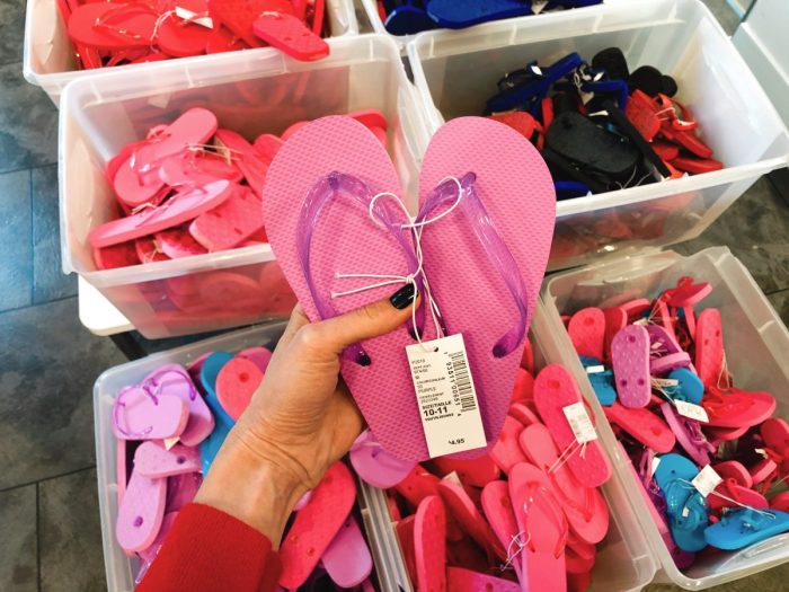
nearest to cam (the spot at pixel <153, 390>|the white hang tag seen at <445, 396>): The white hang tag seen at <445, 396>
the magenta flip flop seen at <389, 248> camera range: 461mm
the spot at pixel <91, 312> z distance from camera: 560mm
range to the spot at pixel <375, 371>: 469mm
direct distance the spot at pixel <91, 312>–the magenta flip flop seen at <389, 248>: 224mm
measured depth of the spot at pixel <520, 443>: 539mm
